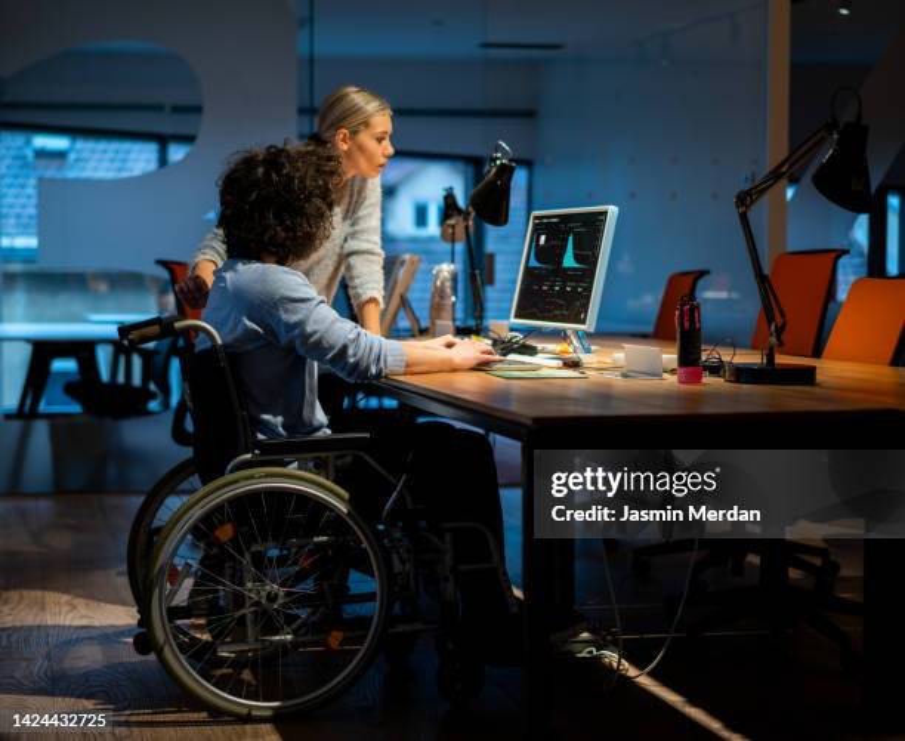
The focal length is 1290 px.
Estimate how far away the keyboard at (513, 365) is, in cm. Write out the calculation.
Edges: (477, 365), (542, 366)
Actual size ≈ 17.4 cm
Size in pixels = √((542 − 477)² + (366 − 365)²) = 65 px
Depth = focal length × actual size / size in pixels = 1290 × 17.4 / 65 = 345.3 cm
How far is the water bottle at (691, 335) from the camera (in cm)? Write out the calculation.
Edges: (689, 297), (689, 384)
Actual size ≈ 20.3 cm
Size in pixels = 384 − 297 = 87 px
Depth = focal length × actual size / size in pixels = 1290 × 20.3 / 87 = 301.0 cm
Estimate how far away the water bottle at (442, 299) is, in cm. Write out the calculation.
Edges: (442, 263), (441, 336)
Actual size ≈ 26.6 cm
Size in pixels = √((442 − 441)² + (336 − 263)²) = 73 px
Depth = focal length × actual size / size in pixels = 1290 × 26.6 / 73 = 470.1 cm
